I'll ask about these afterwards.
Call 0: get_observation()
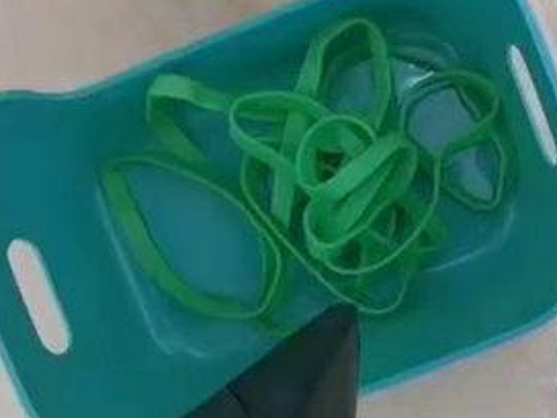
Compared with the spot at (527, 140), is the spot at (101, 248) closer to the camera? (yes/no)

no

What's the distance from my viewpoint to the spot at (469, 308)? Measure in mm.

184 millimeters.

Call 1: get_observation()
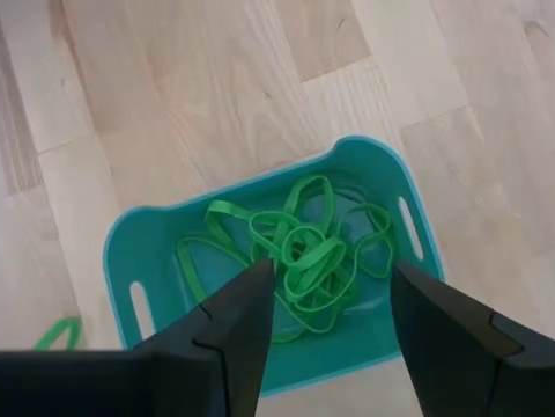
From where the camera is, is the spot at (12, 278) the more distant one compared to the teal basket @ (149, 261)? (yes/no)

yes

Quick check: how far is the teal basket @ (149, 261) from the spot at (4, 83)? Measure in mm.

That's roughly 177 millimeters.

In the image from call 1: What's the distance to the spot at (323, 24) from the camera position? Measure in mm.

243 millimeters, roughly.

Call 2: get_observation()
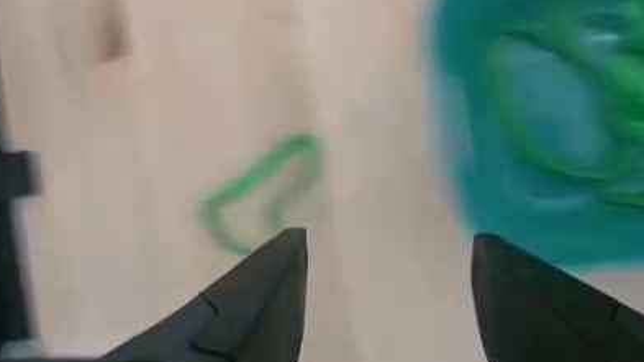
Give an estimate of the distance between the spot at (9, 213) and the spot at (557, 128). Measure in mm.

Around 290 millimeters.

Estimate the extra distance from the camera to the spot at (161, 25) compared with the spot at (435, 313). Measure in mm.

By about 39 millimeters.

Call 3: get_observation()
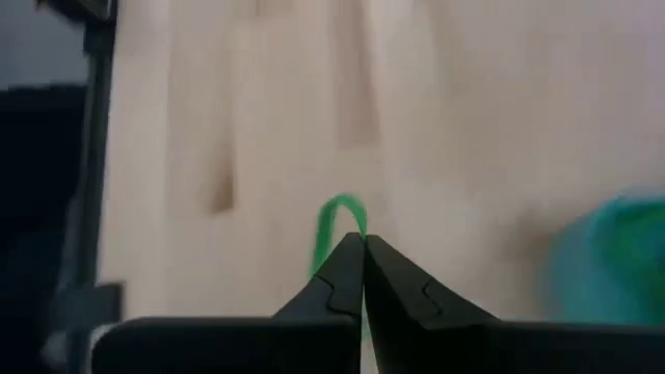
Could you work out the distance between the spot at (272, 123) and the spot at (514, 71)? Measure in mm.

151 millimeters

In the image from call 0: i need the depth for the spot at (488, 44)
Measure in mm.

The spot at (488, 44) sits about 183 millimeters away.

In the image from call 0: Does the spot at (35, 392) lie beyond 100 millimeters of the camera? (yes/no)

yes

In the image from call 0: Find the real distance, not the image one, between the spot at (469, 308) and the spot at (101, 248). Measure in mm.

It's about 121 millimeters.

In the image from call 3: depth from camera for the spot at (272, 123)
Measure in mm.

216 millimeters.

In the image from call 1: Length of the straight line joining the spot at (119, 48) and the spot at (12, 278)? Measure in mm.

Estimated: 172 millimeters.

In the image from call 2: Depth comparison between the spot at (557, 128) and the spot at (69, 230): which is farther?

The spot at (69, 230) is further away.

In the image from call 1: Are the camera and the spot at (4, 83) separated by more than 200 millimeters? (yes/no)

yes

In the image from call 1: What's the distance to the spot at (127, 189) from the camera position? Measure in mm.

It's roughly 255 millimeters from the lens.

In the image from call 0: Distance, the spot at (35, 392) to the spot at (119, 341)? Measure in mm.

Just about 38 millimeters.

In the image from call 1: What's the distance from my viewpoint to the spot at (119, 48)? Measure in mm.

Estimated at 264 millimeters.

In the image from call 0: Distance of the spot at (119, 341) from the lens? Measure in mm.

I'd say 221 millimeters.

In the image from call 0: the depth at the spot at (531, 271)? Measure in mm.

Around 177 millimeters.

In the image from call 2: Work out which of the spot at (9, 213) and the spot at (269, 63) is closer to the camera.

The spot at (269, 63) sits closer.

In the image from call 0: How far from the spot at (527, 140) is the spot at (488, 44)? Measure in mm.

About 30 millimeters, straight-line.

